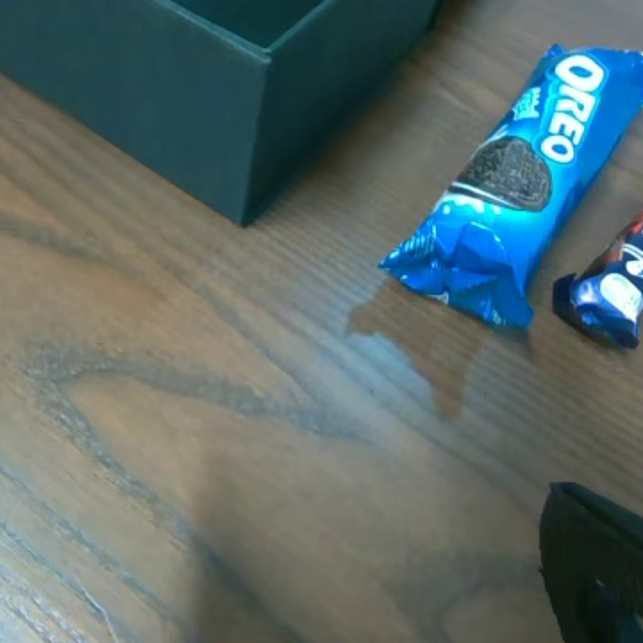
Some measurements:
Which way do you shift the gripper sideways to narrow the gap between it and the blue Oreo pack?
right

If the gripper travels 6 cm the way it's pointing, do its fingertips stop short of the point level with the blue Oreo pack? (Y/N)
Y

